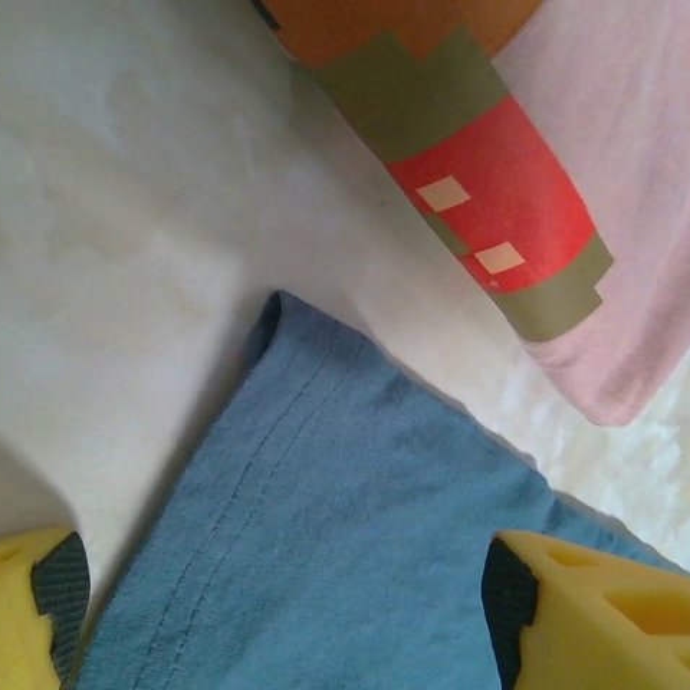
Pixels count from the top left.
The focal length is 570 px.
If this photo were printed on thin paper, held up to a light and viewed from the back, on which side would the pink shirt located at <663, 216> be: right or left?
left
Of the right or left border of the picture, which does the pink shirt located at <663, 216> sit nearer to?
right
